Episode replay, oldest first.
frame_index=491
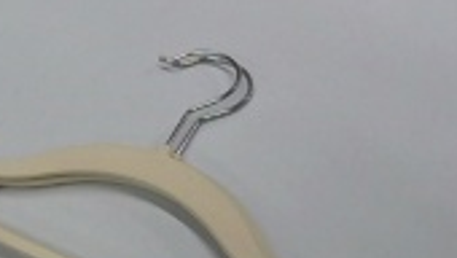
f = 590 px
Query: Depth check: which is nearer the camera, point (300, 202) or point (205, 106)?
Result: Point (300, 202).
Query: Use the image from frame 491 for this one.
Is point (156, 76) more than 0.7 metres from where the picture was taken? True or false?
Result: False.
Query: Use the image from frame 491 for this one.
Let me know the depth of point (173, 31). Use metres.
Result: Roughly 0.362 metres.
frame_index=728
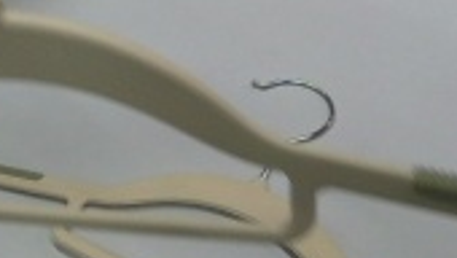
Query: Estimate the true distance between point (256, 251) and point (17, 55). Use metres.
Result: Roughly 0.164 metres.
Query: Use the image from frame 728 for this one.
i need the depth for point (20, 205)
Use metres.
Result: Roughly 0.291 metres.
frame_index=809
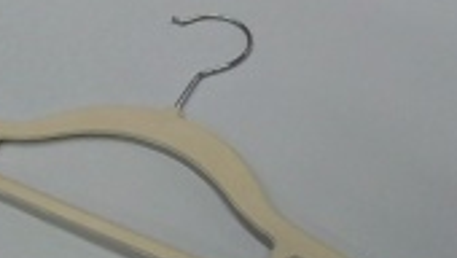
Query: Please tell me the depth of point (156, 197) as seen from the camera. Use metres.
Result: Roughly 0.258 metres.
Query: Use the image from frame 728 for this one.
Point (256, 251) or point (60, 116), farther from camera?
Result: Point (60, 116).
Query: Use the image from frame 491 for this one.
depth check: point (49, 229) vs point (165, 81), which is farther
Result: Point (165, 81).
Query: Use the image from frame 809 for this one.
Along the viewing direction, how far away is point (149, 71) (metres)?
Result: Roughly 0.310 metres.
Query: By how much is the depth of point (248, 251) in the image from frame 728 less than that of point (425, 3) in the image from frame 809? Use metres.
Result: 0.065 metres.
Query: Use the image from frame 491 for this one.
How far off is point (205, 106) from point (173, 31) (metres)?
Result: Roughly 0.072 metres.
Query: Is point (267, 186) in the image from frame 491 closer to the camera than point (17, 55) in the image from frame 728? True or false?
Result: False.
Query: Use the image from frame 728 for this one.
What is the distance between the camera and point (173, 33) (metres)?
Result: Roughly 0.382 metres.
